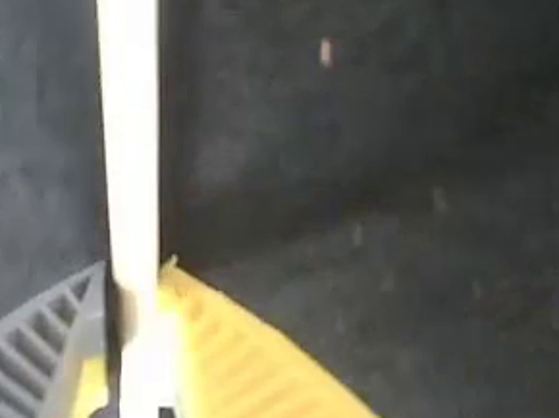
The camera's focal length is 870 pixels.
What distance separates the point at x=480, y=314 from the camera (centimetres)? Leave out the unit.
16.0

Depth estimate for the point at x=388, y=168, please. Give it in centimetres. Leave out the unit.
13.4

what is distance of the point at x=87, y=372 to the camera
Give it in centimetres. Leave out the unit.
11.1

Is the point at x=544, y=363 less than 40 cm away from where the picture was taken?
Yes.

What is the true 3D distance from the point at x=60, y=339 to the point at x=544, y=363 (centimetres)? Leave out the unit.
9.8

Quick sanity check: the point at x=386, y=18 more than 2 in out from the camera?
Yes.

